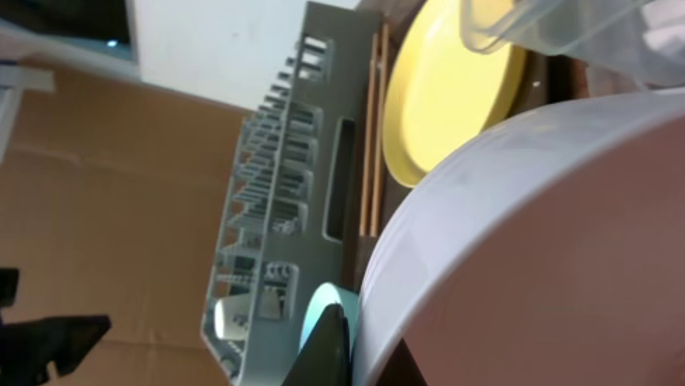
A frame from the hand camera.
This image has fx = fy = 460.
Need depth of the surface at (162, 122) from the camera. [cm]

113.1 centimetres

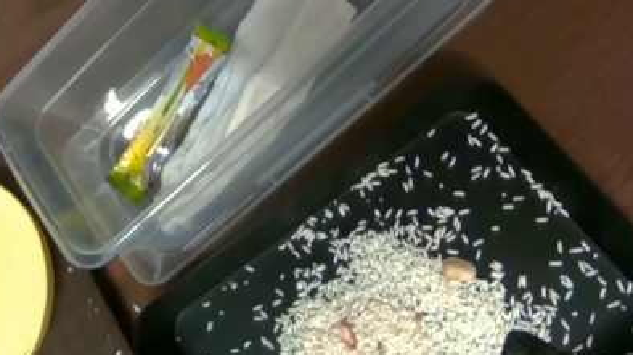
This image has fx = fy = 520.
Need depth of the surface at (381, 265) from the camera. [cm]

33.5 centimetres

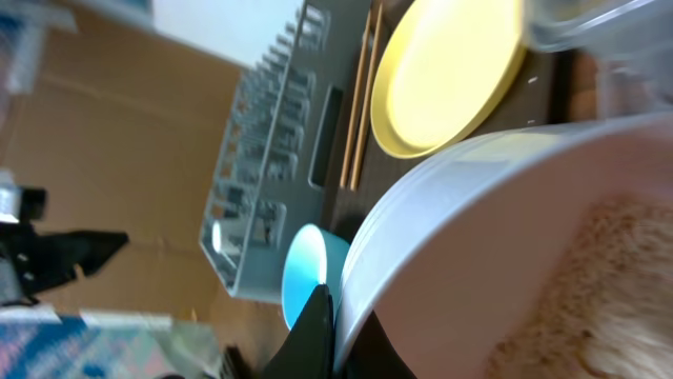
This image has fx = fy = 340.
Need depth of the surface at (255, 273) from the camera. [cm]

44.4 centimetres

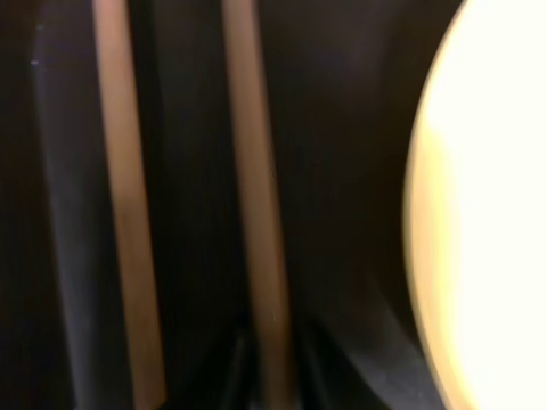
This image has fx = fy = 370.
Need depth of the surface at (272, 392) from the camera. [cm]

8.2 centimetres

